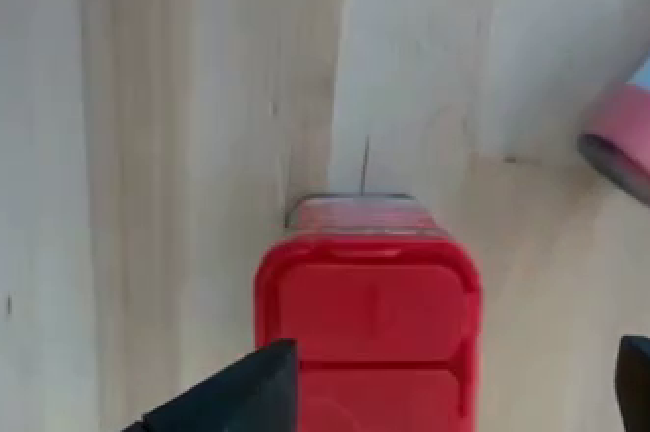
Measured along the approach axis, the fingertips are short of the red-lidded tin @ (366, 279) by 2.4 cm.
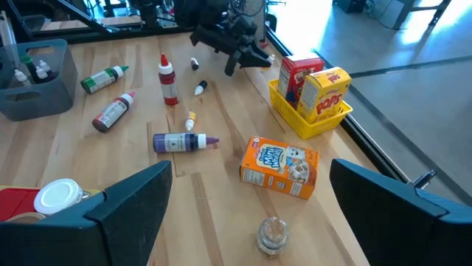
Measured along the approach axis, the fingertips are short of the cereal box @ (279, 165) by 25.0 cm.
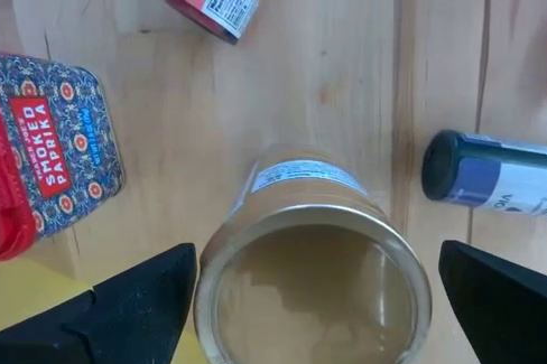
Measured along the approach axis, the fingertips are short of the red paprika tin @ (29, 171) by 2.1 cm.
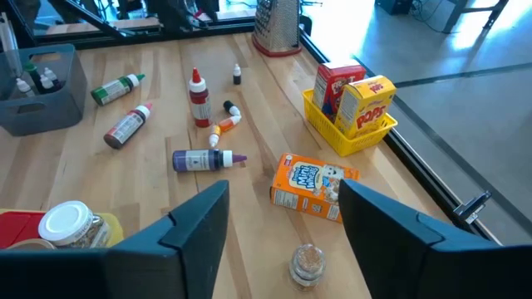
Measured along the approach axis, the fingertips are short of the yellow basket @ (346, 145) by 33.6 cm.
